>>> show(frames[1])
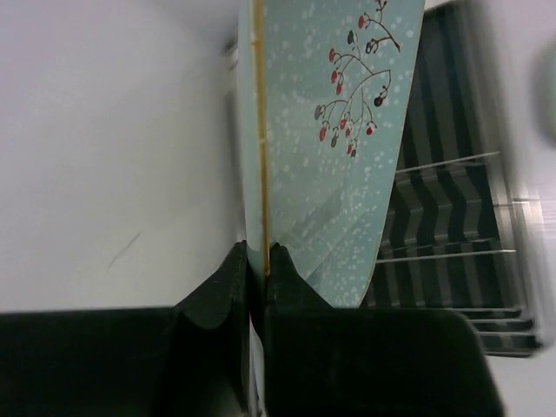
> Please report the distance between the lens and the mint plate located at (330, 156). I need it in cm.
Roughly 17.9 centimetres
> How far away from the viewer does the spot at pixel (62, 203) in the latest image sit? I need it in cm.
Roughly 43.3 centimetres
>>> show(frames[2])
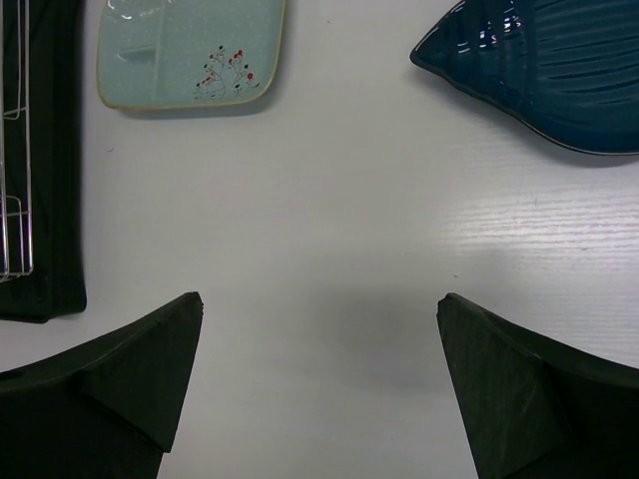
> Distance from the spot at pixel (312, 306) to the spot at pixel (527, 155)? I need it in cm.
Roughly 20.2 centimetres
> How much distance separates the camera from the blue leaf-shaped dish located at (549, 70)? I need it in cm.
Roughly 25.1 centimetres
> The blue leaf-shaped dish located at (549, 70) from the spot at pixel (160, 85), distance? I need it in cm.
Roughly 34.2 centimetres
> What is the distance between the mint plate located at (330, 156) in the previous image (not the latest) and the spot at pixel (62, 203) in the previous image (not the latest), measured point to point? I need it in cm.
Roughly 39.9 centimetres
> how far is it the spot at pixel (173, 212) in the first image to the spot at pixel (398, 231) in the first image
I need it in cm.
Roughly 37.6 centimetres
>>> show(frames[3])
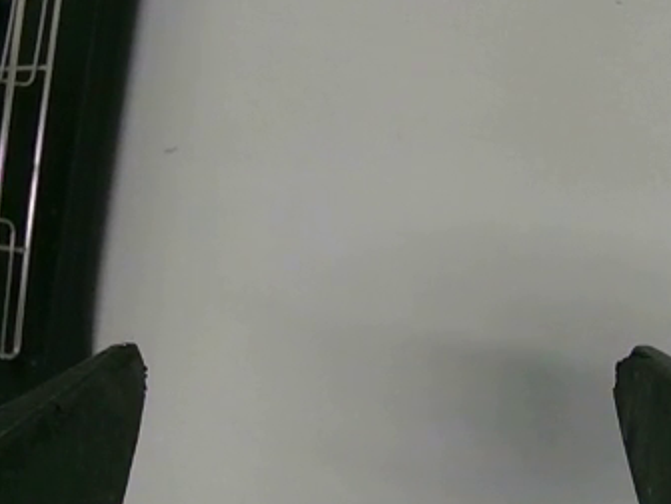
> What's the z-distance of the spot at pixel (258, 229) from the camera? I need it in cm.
Roughly 44.8 centimetres
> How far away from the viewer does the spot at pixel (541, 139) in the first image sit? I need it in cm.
Roughly 39.7 centimetres
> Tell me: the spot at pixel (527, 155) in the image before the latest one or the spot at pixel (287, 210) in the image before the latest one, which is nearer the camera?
The spot at pixel (527, 155) in the image before the latest one
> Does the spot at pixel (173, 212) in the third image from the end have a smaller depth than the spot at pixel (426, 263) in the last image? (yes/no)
No
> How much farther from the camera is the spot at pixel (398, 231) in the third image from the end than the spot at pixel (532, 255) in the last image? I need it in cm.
5.8 centimetres
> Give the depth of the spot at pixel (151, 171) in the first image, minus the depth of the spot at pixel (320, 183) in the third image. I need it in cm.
13.1 centimetres
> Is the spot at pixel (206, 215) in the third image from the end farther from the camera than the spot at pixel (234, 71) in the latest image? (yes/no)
Yes
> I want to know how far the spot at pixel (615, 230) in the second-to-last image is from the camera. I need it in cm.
Roughly 25.3 centimetres
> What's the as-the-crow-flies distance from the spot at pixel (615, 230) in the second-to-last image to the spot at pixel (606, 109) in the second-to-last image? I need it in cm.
Roughly 7.7 centimetres
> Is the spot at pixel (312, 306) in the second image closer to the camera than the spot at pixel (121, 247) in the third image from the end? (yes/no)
Yes
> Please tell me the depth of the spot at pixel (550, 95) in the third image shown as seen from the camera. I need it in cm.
Roughly 36.2 centimetres
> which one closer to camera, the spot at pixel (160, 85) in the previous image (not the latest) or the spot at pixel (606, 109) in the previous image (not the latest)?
The spot at pixel (606, 109) in the previous image (not the latest)
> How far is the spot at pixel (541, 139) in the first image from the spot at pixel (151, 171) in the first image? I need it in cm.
Roughly 54.5 centimetres
